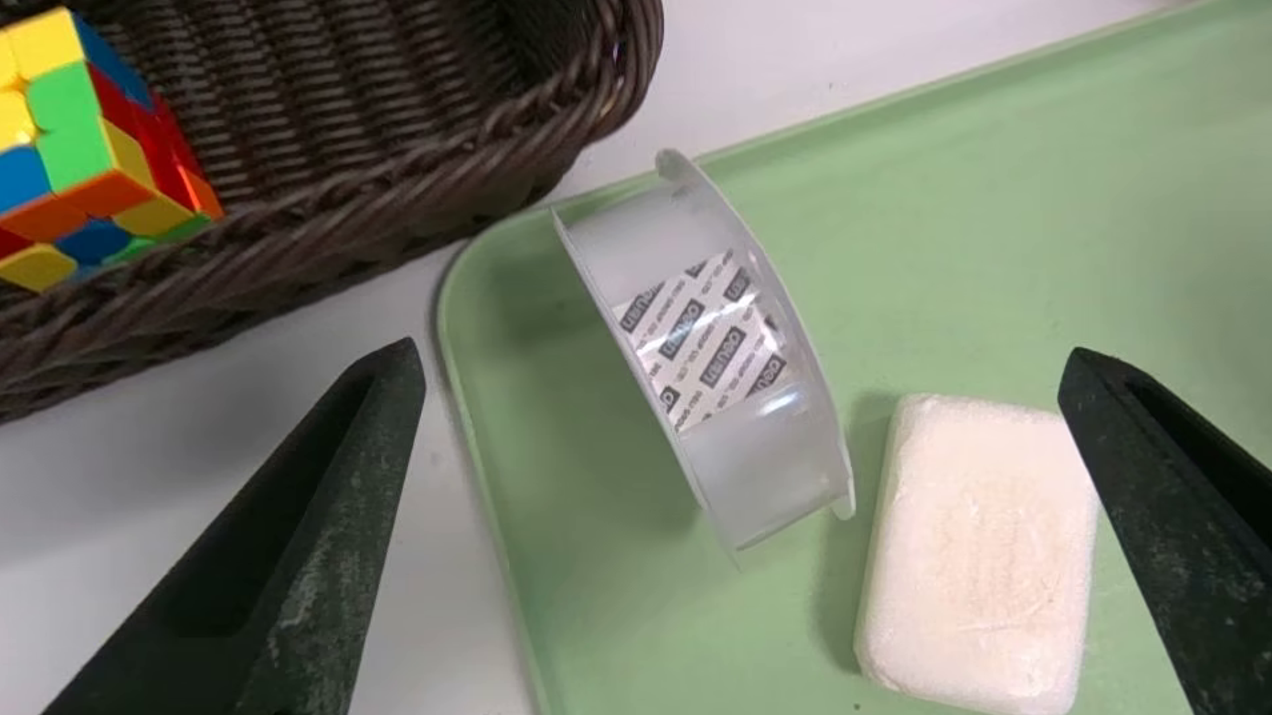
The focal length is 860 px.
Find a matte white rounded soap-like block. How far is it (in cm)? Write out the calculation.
Pixel: (980, 554)
Edge pixels: (959, 707), (1009, 404)
Apparent size = √((1009 − 959)² + (707 − 404)²) = 307 px
Actual size ≈ 8.5 cm
Depth = focal length × actual size ÷ apparent size = 860 × 8.5 ÷ 307 = 23.8 cm
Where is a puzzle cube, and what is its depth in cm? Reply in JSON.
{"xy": [39, 144], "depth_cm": 23.2}
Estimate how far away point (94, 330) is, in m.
0.192
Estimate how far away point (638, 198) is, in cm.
19.8
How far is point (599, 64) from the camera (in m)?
0.201
